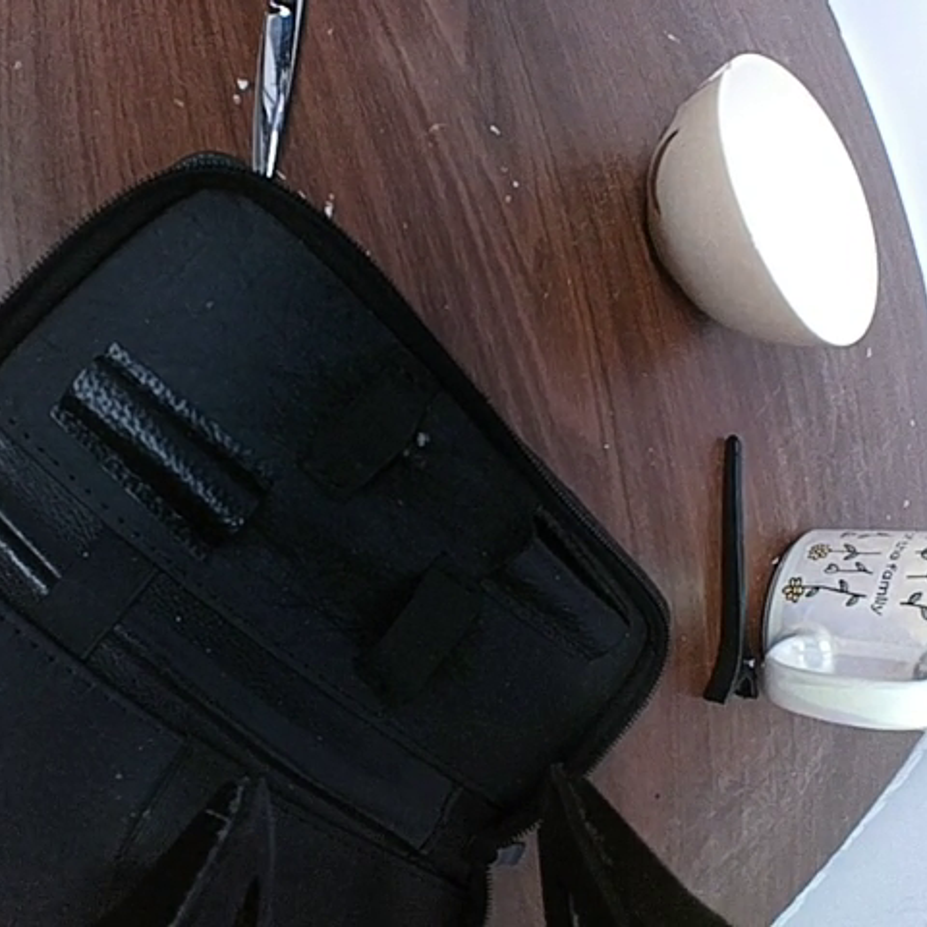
- Fingertip proximity: the flowered mug or the black case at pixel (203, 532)?
- The black case.
- To center the gripper's aim on the white bowl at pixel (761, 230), which vertical direction in the camera picture?
- Up.
- Which side of the fingers is the white bowl on, and how far over in cm?
- Right by 11.4 centimeters.
- What's the forward offset of the white bowl from the fingertips along the tool axis in cm?
- 13.0 centimeters.
